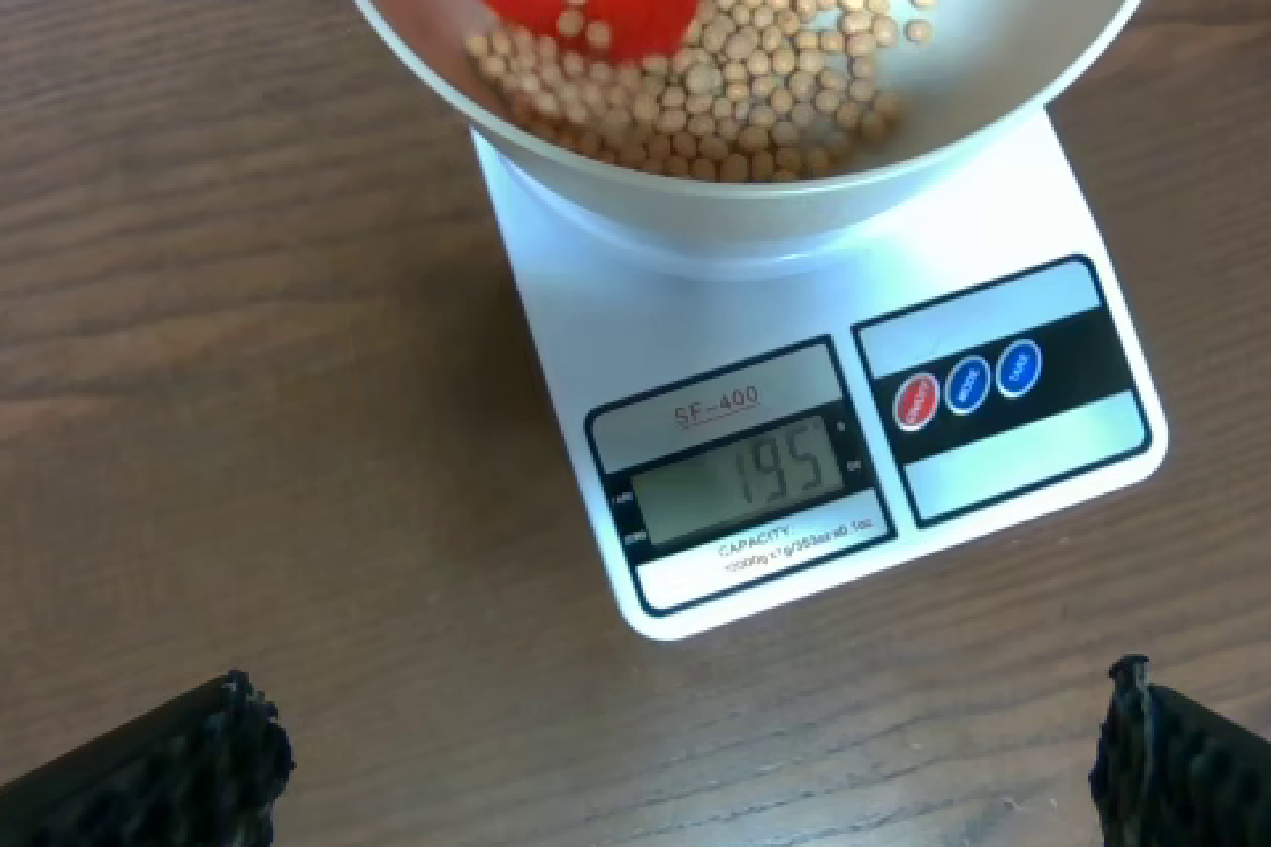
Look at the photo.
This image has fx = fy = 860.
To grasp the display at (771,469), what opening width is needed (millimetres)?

20mm

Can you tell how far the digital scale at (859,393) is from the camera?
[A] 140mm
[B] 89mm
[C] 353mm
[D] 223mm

[D] 223mm

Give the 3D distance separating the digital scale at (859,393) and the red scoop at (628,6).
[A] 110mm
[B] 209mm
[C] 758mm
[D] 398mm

[A] 110mm

